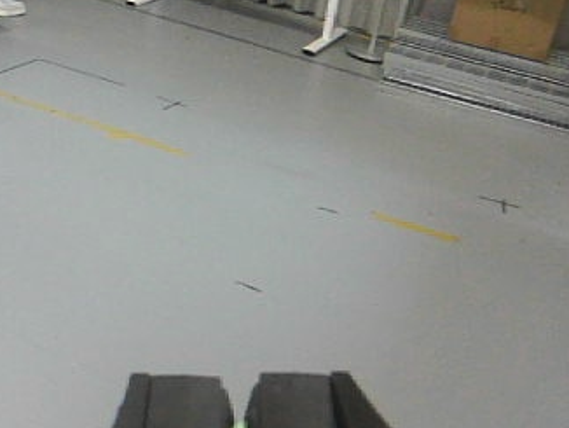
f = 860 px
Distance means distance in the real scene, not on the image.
Find the distance between pixel (199, 252) and pixel (311, 74).
about 6.5ft
Find the distance between pixel (555, 156) and pixel (103, 156).
about 6.4ft
Find the distance between pixel (213, 42) and pixel (370, 310).
about 7.8ft
How far does pixel (555, 156) lie from the point of view of this shot?
about 12.1ft
I want the depth gap: how far behind pixel (103, 156) is pixel (311, 74)?
about 4.4ft
How much larger is the depth of pixel (213, 42) than that of pixel (503, 283)?
about 5.7ft
Is pixel (370, 310) out past 4ft from the camera?
yes
Could you estimate how far pixel (199, 252) is from the camera?
about 7.7ft
